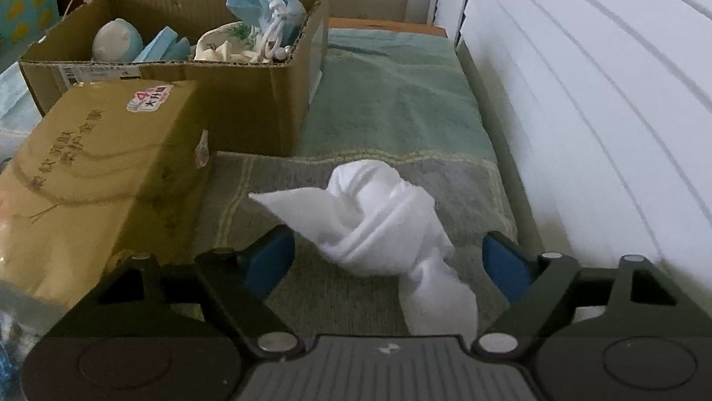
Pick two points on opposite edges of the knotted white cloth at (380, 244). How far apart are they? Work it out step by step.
Actual span ≈ 4.3 cm
Edges: (355, 275), (426, 191)
Span in pixels = √((426 − 355)² + (275 − 191)²) = 110 px
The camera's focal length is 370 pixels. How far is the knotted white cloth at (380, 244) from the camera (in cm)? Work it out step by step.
Depth = focal length × actual span / span in pixels = 370 × 4.3 / 110 = 14.5 cm
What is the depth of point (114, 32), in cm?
22.4
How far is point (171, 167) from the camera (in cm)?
14.3
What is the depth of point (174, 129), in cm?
14.5
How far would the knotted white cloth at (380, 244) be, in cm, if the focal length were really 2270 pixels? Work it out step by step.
Depth = focal length × actual span / span in pixels = 2270 × 4.3 / 110 = 88.7 cm
